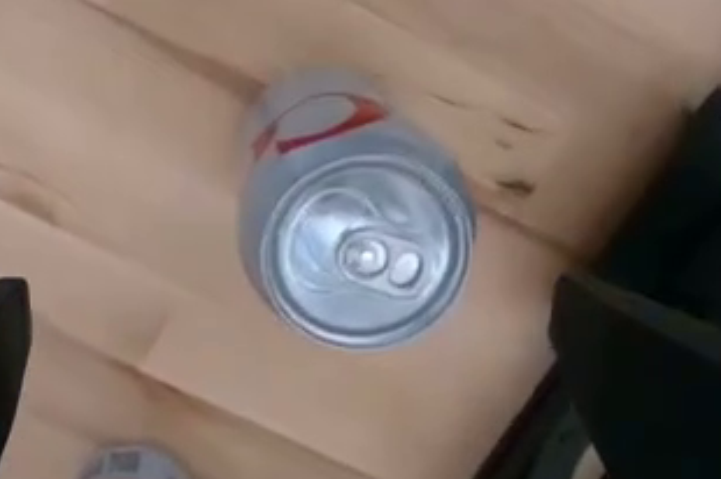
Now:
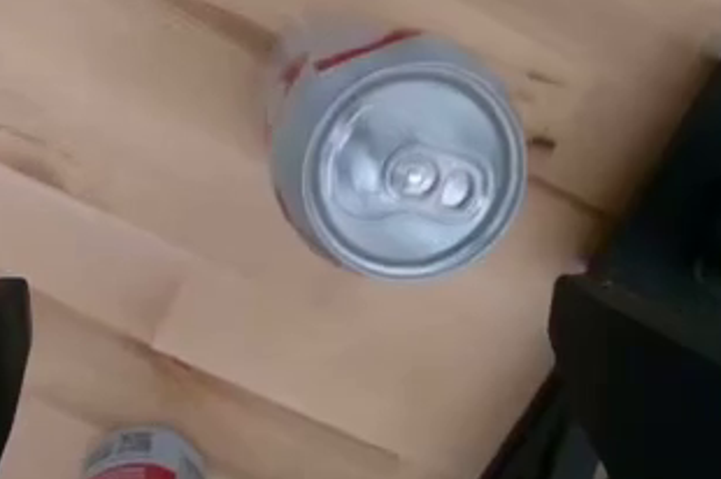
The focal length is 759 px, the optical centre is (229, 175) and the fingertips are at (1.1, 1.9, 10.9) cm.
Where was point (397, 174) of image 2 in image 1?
[349, 254]
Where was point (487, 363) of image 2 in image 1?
[460, 401]
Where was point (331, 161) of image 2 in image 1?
[289, 240]
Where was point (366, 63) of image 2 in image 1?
[324, 151]
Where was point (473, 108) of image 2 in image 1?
[424, 195]
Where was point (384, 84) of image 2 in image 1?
[342, 171]
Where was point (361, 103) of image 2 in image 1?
[319, 188]
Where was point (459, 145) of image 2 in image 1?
[409, 229]
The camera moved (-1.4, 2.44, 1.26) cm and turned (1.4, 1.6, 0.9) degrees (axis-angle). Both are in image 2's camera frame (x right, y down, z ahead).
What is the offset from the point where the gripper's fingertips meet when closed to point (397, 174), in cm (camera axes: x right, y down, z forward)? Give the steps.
Same point in image 1: (349, 254)
Lens distortion: small
With the camera's turn undone = (349, 254) rotated by (-1.4, -1.6, -0.9) degrees = (329, 271)
Parallax in y = 271 - 174 = 97 px
Pixels from centre = 271 - 175 = 96 px
Depth = (focal length * move down - pixels from centre * move ahead) / parallax = (759 * 2.44 - 96 * 1.26) / 97 = (1851.96 - 120.96) / 97 = 1731 / 97 = 17.8 cm
Right of the camera = (x - centre x) * depth / focal length = (397 - 229) * 17.8 / 759 = 3.9 cm
Down from the camera = (y - centre y) * depth / focal length = (174 - 175) * 17.8 / 759 = 0.0 cm
Offset = (right, down, depth) - fingertips = (3.9, 0.0, 17.8) - (1.1, 1.9, 10.9) = (2.8, -1.9, 6.9) cm
Between the fingers? no
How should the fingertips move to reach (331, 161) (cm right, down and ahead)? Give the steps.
Same point in image 1: (289, 240)
Lens distortion: small
With the camera's turn undone = (289, 240) rotated by (-1.4, -1.6, -0.9) degrees = (269, 258)
Parallax in y = 258 - 161 = 97 px
Pixels from centre = 258 - 175 = 83 px
Depth = (focal length * move down - pixels from centre * move ahead) / parallax = (759 * 2.44 - 83 * 1.26) / 97 = (1851.96 - 104.58) / 97 = 1747.38 / 97 = 18.0 cm
Right of the camera = (x - centre x) * depth / focal length = (331 - 229) * 18.0 / 759 = 2.4 cm
Down from the camera = (y - centre y) * depth / focal length = (161 - 175) * 18.0 / 759 = -0.3 cm
Offset = (right, down, depth) - fingertips = (2.4, -0.3, 18.0) - (1.1, 1.9, 10.9) = (1.3, -2.2, 7.1) cm
Between the fingers? no
